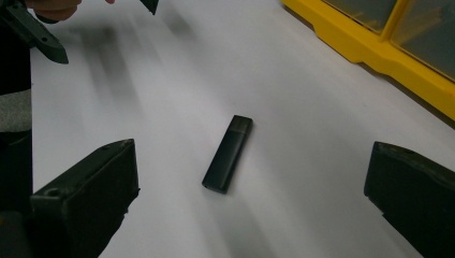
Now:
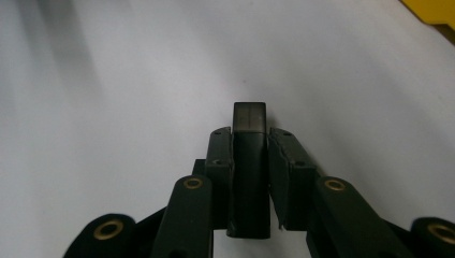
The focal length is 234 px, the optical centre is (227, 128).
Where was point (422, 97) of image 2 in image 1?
[352, 104]
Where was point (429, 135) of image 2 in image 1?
[357, 126]
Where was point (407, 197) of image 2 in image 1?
[344, 163]
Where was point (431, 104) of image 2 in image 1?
[358, 108]
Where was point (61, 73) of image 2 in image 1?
[115, 102]
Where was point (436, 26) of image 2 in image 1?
[359, 64]
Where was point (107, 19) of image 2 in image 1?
[147, 69]
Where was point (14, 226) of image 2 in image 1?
hidden
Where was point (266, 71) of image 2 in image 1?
[250, 94]
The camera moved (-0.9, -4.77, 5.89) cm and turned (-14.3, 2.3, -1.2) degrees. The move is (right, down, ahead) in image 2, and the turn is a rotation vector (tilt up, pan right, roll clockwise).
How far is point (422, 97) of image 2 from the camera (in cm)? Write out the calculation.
Match in image 1: (352, 104)
Lens distortion: small
Without the rotation = (352, 104) rotated by (14.3, -2.3, 1.2) degrees = (348, 46)
Shift in x = 348 − 422 = -74 px
Pixels from centre = 348 − 227 = 121 px
Depth = (focal length × move right − pixels from centre × move ahead) ÷ shift = (234 × (-0.9) − 121 × 5.89) ÷ (-74) = (-210.6 − 712.69) ÷ (-74) = -923.29 ÷ (-74) = 12.5 cm
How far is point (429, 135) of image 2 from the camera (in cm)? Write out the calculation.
Match in image 1: (357, 126)
Lens distortion: small
Without the rotation = (357, 126) rotated by (14.3, -2.3, 1.2) degrees = (350, 70)
Shift in x = 350 − 429 = -79 px
Pixels from centre = 350 − 227 = 123 px
Depth = (focal length × move right − pixels from centre × move ahead) ÷ shift = (234 × (-0.9) − 123 × 5.89) ÷ (-79) = (-210.6 − 724.47) ÷ (-79) = -935.07 ÷ (-79) = 11.8 cm
